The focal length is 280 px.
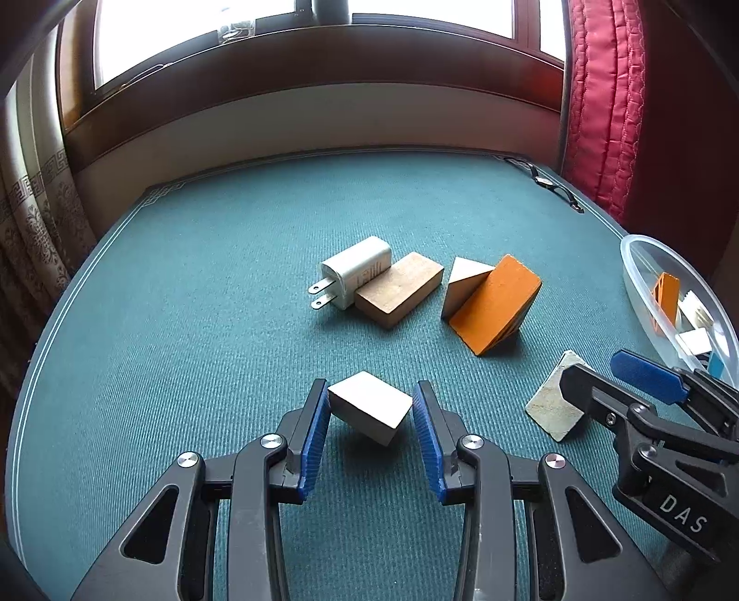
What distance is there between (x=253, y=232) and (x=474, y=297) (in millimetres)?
204

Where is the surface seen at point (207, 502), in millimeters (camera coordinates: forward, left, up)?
(62, 50, -58)

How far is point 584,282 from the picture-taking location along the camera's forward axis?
202mm

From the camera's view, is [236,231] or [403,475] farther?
[236,231]

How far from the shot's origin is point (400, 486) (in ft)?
0.36

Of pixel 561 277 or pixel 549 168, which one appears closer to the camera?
pixel 561 277

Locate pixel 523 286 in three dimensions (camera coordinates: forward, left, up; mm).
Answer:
(146, -88, 15)

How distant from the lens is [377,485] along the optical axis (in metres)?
0.11

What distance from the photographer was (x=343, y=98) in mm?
370

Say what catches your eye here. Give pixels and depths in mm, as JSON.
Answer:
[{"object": "brown wooden block", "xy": [400, 289], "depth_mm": 173}, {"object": "plain wooden wedge", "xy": [464, 282], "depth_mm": 158}, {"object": "small white block", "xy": [370, 412], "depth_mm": 102}, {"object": "orange wedge", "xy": [497, 310], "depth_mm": 153}, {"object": "white charger", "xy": [354, 273], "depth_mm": 164}]

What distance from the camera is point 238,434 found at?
0.406 ft

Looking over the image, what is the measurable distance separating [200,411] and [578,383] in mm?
193

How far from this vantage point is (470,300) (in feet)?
0.54

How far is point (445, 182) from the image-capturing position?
1.068 feet

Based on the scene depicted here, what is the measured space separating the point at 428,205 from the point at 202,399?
268 mm

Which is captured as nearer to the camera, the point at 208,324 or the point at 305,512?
the point at 305,512

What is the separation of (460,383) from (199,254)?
243 mm

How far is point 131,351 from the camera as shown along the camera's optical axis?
154mm
